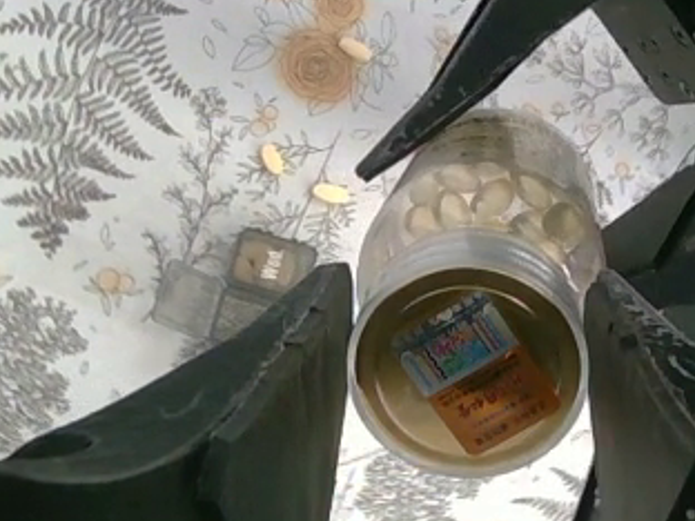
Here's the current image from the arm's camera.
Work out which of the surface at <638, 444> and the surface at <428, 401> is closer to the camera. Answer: The surface at <638, 444>.
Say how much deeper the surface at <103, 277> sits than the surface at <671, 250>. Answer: 23.5 cm.
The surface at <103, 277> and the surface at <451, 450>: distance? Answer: 31.0 cm.
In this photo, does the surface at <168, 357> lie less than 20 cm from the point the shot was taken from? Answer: No.
